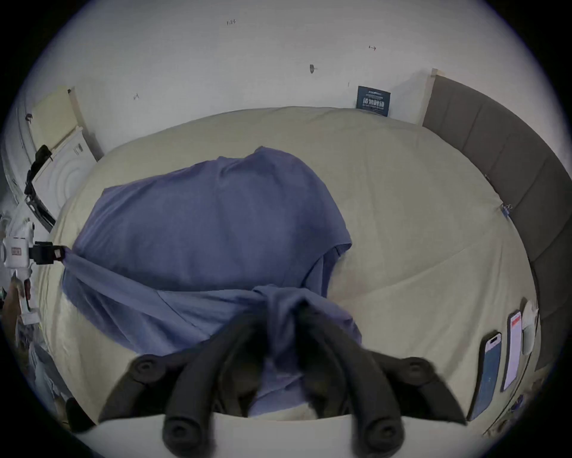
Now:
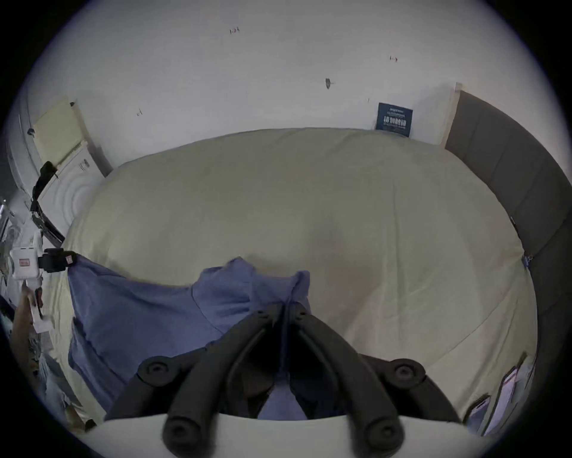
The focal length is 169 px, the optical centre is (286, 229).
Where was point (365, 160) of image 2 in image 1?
[341, 126]
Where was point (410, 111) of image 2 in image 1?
[388, 93]
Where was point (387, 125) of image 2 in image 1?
[366, 106]
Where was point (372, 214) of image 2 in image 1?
[346, 157]
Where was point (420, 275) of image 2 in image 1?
[393, 197]
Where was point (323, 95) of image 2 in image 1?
[306, 79]
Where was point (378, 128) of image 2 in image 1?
[358, 107]
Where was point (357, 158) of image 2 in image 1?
[334, 125]
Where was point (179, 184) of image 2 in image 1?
[174, 149]
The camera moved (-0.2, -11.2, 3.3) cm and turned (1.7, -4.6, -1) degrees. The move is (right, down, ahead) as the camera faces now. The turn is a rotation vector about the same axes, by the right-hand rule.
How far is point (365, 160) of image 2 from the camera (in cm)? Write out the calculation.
Same point in image 1: (341, 126)
Lens distortion: too large to triangulate
Depth by eye ≈ 39.2 cm
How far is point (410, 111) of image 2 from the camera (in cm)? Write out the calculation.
Same point in image 1: (388, 93)
Lens distortion: too large to triangulate
Depth by eye ≈ 49.1 cm
